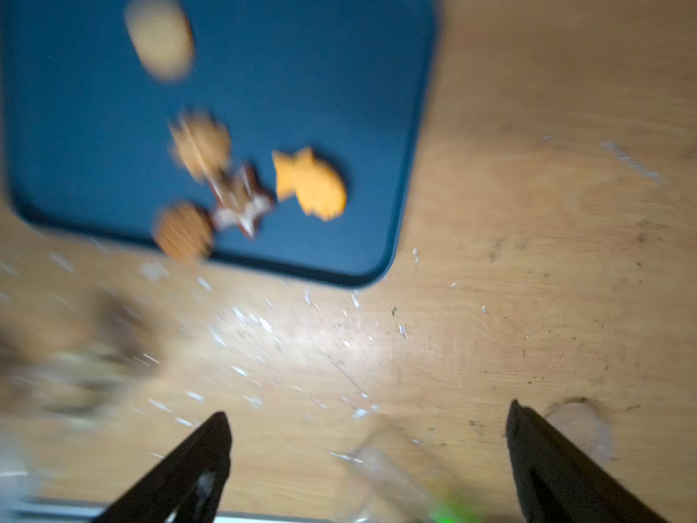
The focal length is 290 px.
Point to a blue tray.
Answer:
(79, 135)

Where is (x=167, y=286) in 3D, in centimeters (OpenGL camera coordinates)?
(-15.5, -2.0, -26.4)

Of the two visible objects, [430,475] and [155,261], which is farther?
[430,475]

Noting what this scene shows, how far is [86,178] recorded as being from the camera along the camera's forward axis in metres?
0.245

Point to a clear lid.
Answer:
(577, 425)

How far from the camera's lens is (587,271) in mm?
242

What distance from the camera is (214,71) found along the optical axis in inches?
8.81

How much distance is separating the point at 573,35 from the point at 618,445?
1.148 feet

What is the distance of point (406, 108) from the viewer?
0.221 m

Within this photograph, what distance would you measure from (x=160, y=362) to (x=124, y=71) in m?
0.223

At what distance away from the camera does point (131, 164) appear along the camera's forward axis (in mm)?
241

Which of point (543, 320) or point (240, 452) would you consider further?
point (240, 452)

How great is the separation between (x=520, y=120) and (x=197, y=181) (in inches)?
10.20

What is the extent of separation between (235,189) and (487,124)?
201 mm

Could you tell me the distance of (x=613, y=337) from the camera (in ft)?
0.830

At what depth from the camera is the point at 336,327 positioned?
0.263 meters

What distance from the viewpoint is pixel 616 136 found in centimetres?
21.9

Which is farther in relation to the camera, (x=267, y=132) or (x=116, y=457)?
(x=116, y=457)

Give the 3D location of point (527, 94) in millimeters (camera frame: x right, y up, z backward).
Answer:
(138, 120, -216)
